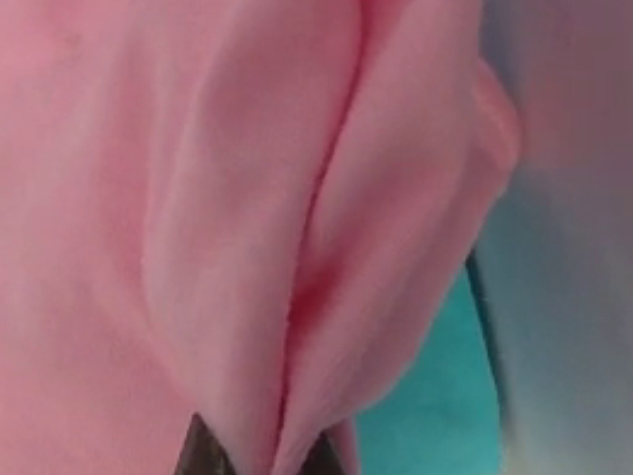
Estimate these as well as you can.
the spot at pixel 20,39 observed depth: 197 mm.
the spot at pixel 207,442 observed depth: 121 mm.
the spot at pixel 280,372 observed depth: 109 mm.
the spot at pixel 253,403 observed depth: 108 mm.
the spot at pixel 241,468 observed depth: 112 mm.
the spot at pixel 301,449 observed depth: 110 mm.
